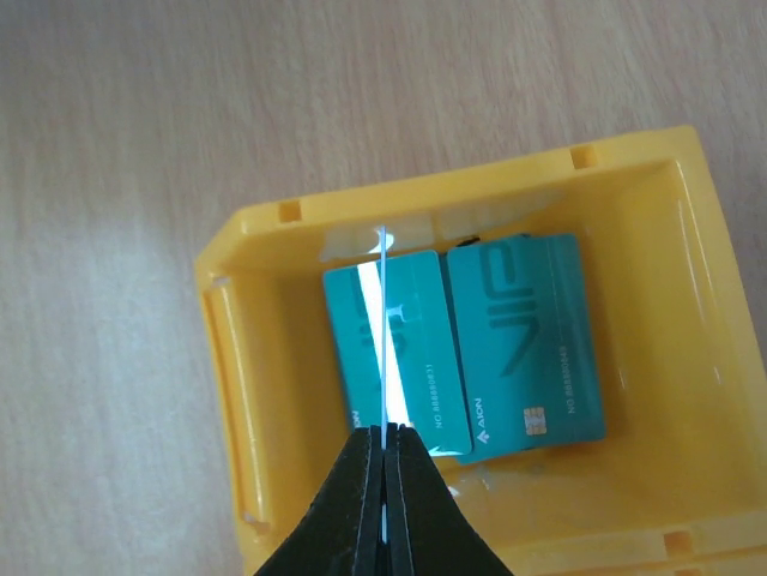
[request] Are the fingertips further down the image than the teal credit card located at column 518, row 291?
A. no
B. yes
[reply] B
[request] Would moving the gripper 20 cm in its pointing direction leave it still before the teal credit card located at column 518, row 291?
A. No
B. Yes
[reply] A
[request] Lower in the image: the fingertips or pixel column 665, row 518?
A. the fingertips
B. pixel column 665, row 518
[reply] B
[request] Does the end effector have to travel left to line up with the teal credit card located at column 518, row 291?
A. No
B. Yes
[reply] A
